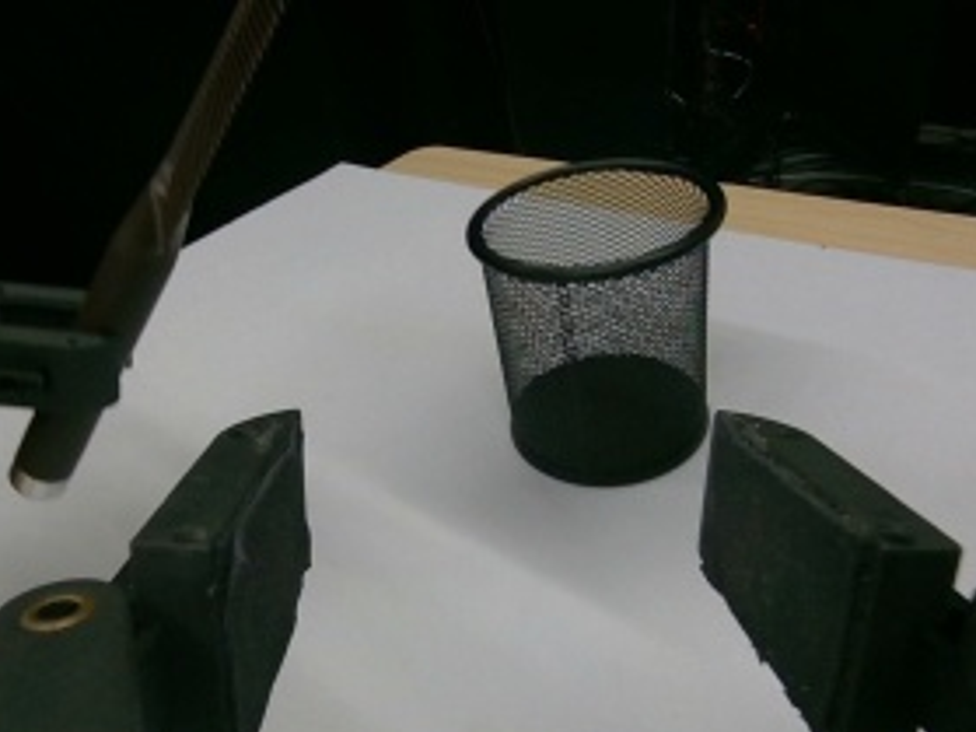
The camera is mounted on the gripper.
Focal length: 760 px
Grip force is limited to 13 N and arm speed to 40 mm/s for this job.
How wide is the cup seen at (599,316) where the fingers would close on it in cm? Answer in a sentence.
The width across the cup seen at (599,316) works out to 7.4 centimeters.
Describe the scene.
A black mesh holder stands empty on a white surface with a light wood edge behind it. Two dark open gripper jaws reach in from the bottom, and at the left a long brownish tool is held by another dark gripper-like part. The background is very dark.
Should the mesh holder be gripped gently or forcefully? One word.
Gently
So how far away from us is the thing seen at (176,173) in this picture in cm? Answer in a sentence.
The depth of the thing seen at (176,173) is 19.5 centimeters.
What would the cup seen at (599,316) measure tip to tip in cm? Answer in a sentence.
The longest measurement of the cup seen at (599,316) is around 12.7 centimeters.
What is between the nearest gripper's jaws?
Nothing, the jaws are open
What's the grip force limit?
The grip force limit is 13 N.
